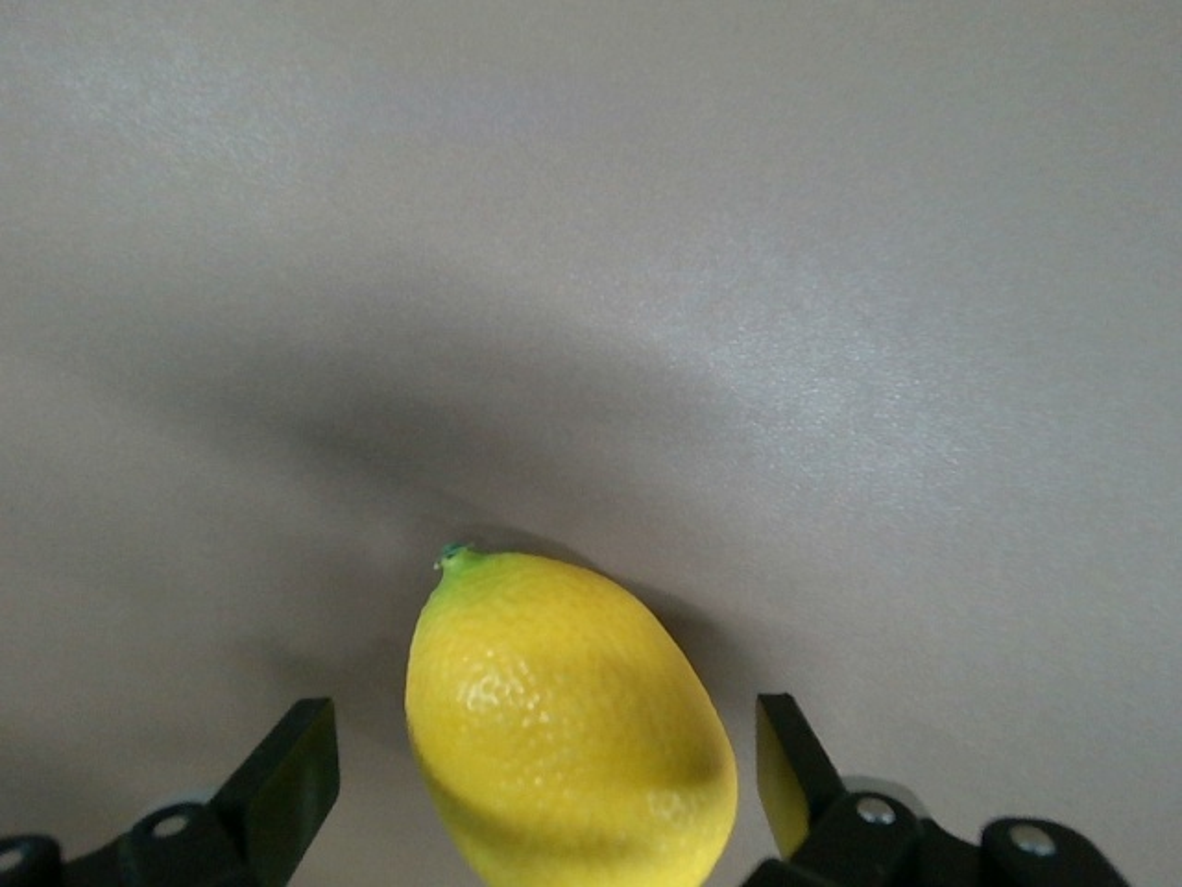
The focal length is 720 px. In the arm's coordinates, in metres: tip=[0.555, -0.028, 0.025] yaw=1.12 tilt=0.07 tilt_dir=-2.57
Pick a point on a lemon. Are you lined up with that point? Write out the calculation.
Lemon: pixel (566, 732)
Spot straight below the gripper: (548, 706)
Offset right in the image ≈ 0.007 m
Offset up in the image ≈ 0.007 m (as if seen from straight overhead; perspective puts the point's pixel below the landing spot)
Image right, in the arm's axes = (cos(yaw), sin(yaw)) = (cos(1.12), sin(1.12)) = (0.436, 0.900)
Image up, in the arm's axes = (-sin(yaw), cos(yaw)) = (-0.900, 0.436)
Move = offset right × image right + offset up × image up = 0.007 × (0.436, 0.900) + 0.007 × (-0.900, 0.436) = (-0.003, 0.009) m
Goal = tip + move = (0.555, -0.028) + (-0.003, 0.009) = (0.552, -0.019) m
Distance to move = √((-0.003)² + 0.009²) = 0.009 m
Lined up (within 0.02 m)? 0.009 < 0.02, so yes
